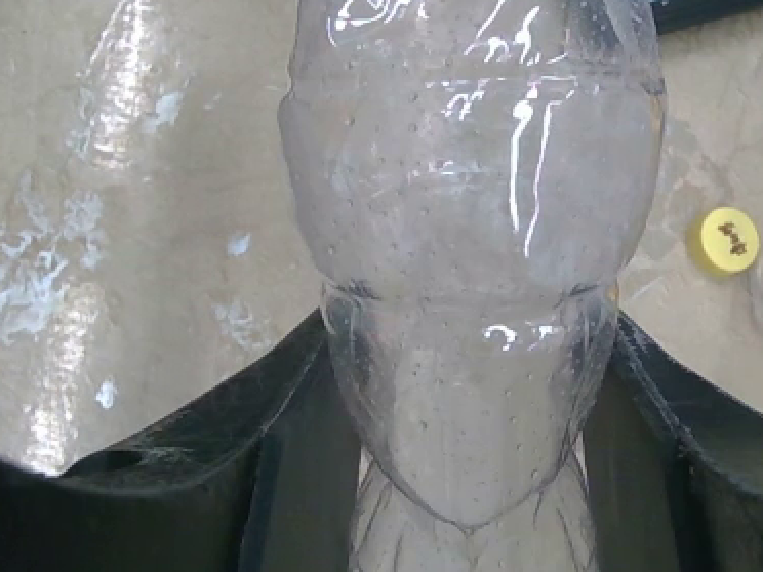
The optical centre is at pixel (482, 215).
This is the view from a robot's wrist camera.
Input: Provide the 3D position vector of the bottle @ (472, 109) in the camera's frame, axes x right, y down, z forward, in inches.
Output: (0.0, -0.5, 3.6)
